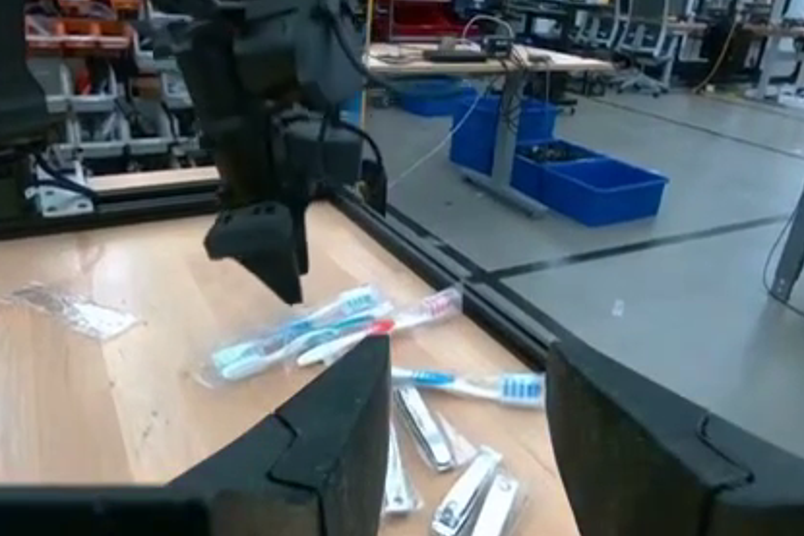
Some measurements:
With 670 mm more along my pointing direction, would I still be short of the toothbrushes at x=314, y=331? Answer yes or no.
No.
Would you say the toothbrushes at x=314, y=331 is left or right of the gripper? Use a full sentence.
To line up with the toothbrushes at x=314, y=331, the gripper must shift left.
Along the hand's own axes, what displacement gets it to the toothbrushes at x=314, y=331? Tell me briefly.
Go 85 mm left, 189 mm down and 368 mm forward.
